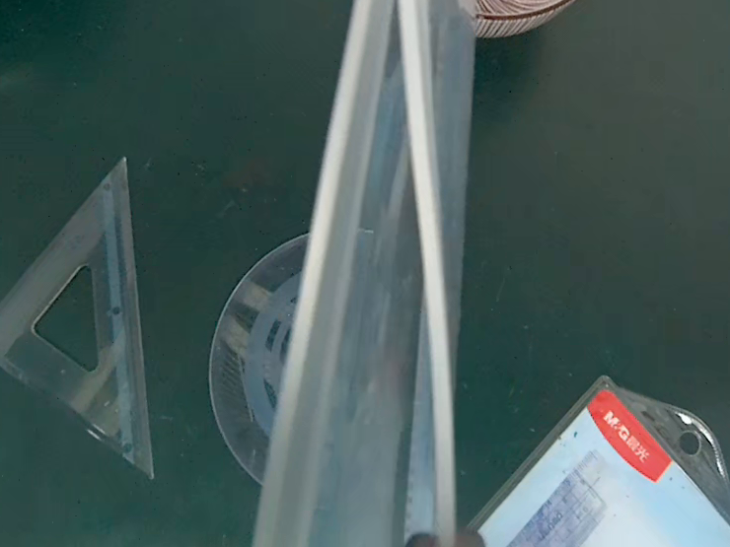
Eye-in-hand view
Depth of point (211, 272) from the viewer? -> 29.0 cm
From the camera's point of view, how much farther is point (253, 400) than point (327, 311)? -> 18.8 cm
Estimate the distance from the camera to point (201, 134). -> 30.2 cm
If I'm looking through this camera, how far away is point (189, 514)? -> 27.2 cm
Please determine how far apart point (211, 272) and point (201, 134) are. -> 5.9 cm
So how far away from us is point (285, 110) in this picture? -> 30.6 cm
